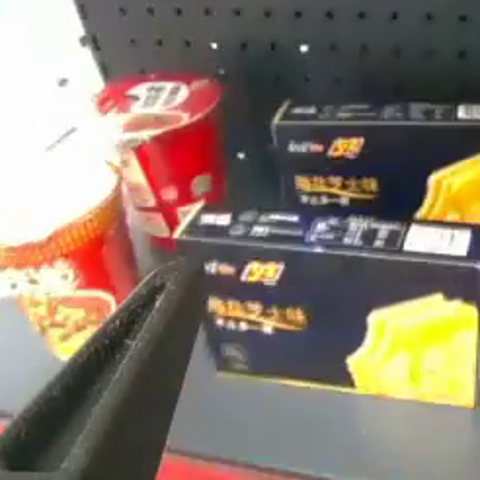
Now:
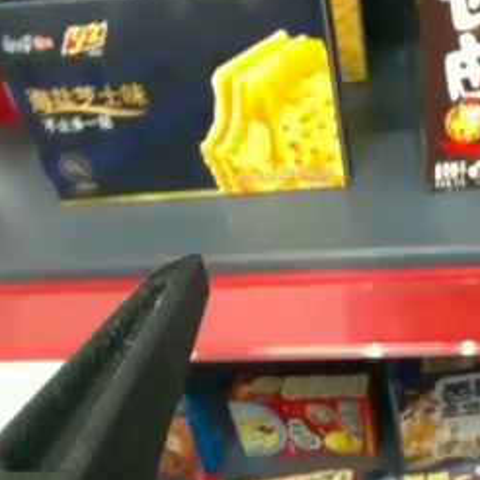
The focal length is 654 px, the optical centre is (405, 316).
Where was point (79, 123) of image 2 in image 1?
[244, 326]
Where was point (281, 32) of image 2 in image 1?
[439, 294]
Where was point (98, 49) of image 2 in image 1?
[273, 281]
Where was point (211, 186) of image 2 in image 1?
[350, 386]
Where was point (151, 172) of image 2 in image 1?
[299, 369]
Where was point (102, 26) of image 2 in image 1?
[279, 266]
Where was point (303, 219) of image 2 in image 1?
[428, 445]
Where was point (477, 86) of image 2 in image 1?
out of view
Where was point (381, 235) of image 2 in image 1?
out of view
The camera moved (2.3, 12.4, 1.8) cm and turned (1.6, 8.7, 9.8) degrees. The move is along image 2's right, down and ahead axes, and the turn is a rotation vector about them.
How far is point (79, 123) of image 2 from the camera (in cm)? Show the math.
Same point in image 1: (244, 326)
Lens distortion: small
Without the rotation = (244, 326) rotated by (-1.6, -8.7, -9.8) degrees = (140, 383)
Shift in y = 383 - 123 = 260 px
Pixels from centre = 383 - 316 = 67 px
Depth = (focal length × move down - pixels from centre × move ahead) / shift = (654 × 12.4 - 67 × 1.8) / 260 = (8109.6 - 120.6) / 260 = 7989 / 260 = 30.7 cm
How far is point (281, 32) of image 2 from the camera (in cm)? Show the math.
Same point in image 1: (439, 294)
Lens distortion: small
Without the rotation = (439, 294) rotated by (-1.6, -8.7, -9.8) degrees = (337, 315)
Shift in y = 315 - 32 = 283 px
Pixels from centre = 315 - 316 = -1 px
Depth = (focal length × move down - pixels from centre × move ahead) / shift = (654 × 12.4 - (-1) × 1.8) / 283 = (8109.6 - (-1.8)) / 283 = 8111.4 / 283 = 28.7 cm
